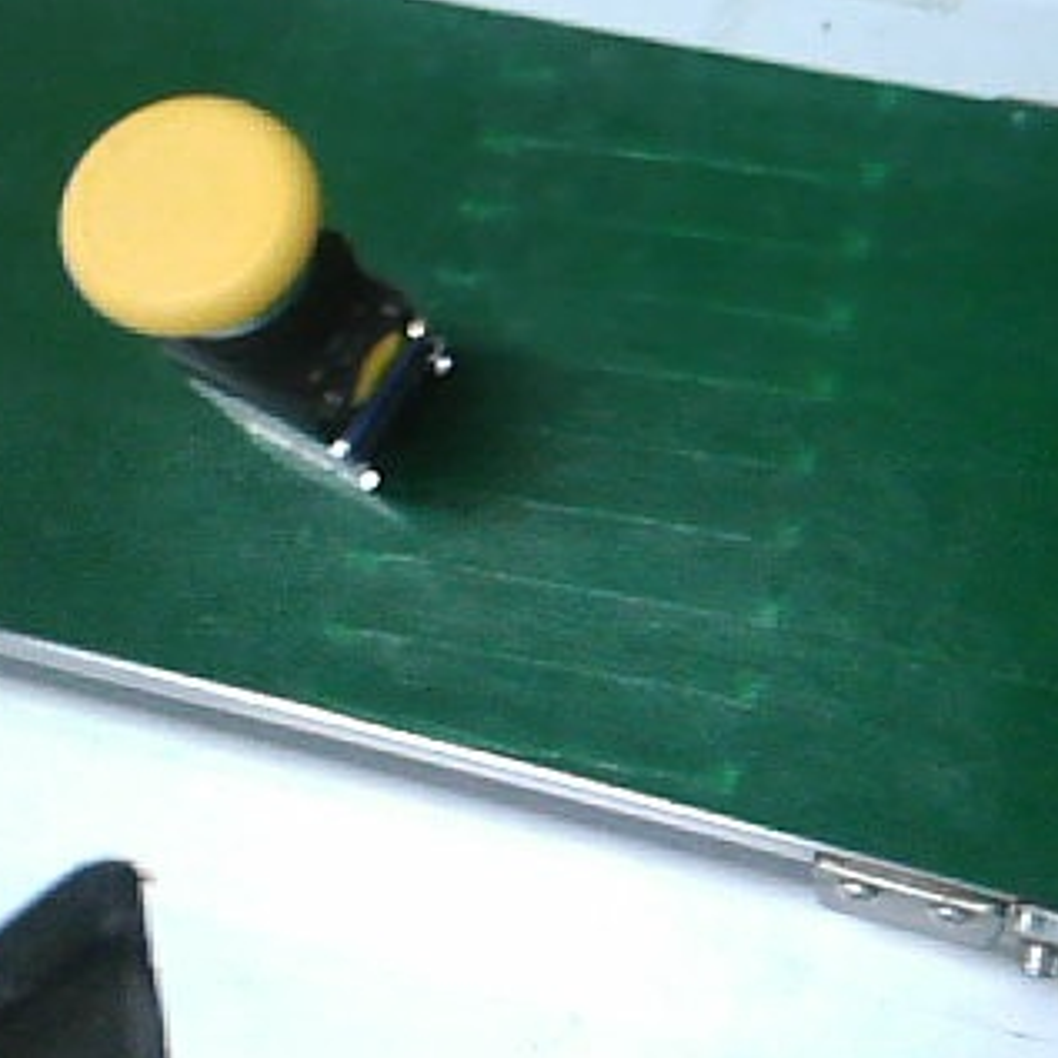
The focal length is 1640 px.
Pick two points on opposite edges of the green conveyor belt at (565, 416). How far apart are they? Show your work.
Actual size ≈ 14.2 cm
Edge pixels: (509, 752), (629, 41)
Size in pixels = sqrt((629 - 509)^2 + (752 - 41)^2) = 721 px
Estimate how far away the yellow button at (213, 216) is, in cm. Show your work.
Actual size ≈ 3.7 cm
Edge pixels: (61, 216), (318, 216)
Size in pixels = 318 - 61 = 257 px
Depth = focal length * actual size / size in pixels = 1640 * 3.7 / 257 = 23.6 cm
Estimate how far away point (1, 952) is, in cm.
9.7
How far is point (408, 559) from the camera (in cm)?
29.8
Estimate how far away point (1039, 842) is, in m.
0.273
